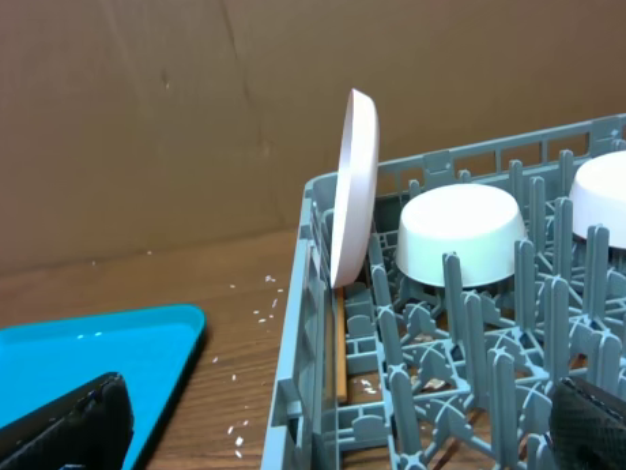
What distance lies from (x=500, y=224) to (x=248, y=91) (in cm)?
37.4

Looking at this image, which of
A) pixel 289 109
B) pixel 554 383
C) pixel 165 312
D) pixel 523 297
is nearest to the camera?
pixel 554 383

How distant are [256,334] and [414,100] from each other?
34.7cm

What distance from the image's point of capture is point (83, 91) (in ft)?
1.960

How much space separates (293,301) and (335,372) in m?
0.079

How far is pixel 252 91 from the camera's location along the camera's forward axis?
573mm

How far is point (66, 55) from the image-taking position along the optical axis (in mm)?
578

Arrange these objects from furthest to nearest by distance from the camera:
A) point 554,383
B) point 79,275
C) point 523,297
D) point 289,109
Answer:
point 79,275 → point 289,109 → point 523,297 → point 554,383

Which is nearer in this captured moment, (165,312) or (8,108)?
(165,312)

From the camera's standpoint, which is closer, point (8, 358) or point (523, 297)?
point (523, 297)

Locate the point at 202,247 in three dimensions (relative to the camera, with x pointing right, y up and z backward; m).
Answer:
(-0.164, -0.018, -0.672)

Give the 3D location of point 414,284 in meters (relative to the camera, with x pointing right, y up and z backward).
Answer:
(0.092, -0.044, -0.393)

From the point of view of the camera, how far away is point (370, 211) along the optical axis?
33.9cm

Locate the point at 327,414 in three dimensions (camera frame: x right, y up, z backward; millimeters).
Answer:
(9, -112, -274)

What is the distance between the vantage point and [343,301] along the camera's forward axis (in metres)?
0.416

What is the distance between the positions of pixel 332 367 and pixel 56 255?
0.582 metres

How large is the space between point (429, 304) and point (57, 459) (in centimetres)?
34.5

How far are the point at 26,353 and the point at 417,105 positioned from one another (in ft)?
1.781

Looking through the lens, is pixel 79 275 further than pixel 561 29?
Yes

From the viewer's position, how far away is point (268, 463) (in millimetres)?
181

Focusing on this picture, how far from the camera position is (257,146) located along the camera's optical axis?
1.987ft

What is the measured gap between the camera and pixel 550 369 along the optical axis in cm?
28.4

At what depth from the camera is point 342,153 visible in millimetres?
482
